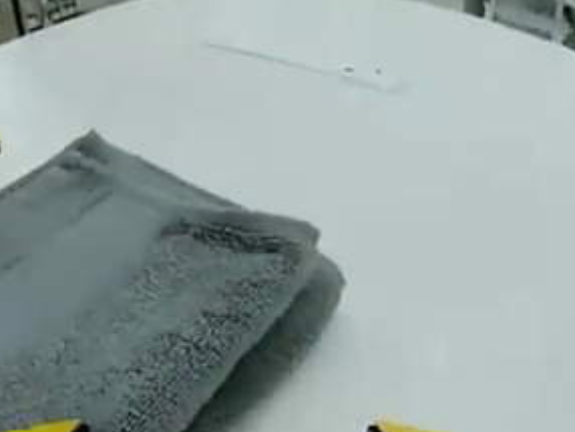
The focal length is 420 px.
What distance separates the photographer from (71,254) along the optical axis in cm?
17.6

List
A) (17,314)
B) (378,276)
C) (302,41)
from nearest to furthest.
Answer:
(17,314), (378,276), (302,41)

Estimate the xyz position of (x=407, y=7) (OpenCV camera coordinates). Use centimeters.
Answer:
(28.1, -46.1, 84.0)

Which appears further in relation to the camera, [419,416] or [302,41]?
[302,41]

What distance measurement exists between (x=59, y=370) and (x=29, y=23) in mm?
2557

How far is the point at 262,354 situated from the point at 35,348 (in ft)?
0.320

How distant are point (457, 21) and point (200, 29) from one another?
52.9 centimetres

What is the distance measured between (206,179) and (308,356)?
0.152 m

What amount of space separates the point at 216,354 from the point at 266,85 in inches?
13.53

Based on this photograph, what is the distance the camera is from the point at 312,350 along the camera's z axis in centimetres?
18.6

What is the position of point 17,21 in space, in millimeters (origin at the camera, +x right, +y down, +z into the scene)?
(-1262, -993, 1607)

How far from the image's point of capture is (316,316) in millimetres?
195

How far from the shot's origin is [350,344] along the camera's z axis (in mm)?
188

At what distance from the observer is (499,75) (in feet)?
1.662

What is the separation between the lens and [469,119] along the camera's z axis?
383 mm

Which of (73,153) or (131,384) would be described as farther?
(73,153)

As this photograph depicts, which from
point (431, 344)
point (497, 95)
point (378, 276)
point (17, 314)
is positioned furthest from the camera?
point (497, 95)

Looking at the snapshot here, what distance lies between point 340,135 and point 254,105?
0.092m

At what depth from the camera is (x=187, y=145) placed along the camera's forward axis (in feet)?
1.071

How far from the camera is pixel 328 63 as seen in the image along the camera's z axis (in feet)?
1.600

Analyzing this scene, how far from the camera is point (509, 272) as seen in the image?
22.7 centimetres

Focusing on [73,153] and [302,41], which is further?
[302,41]

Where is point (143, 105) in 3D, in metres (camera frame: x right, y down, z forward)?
(-0.138, -0.111, 0.392)
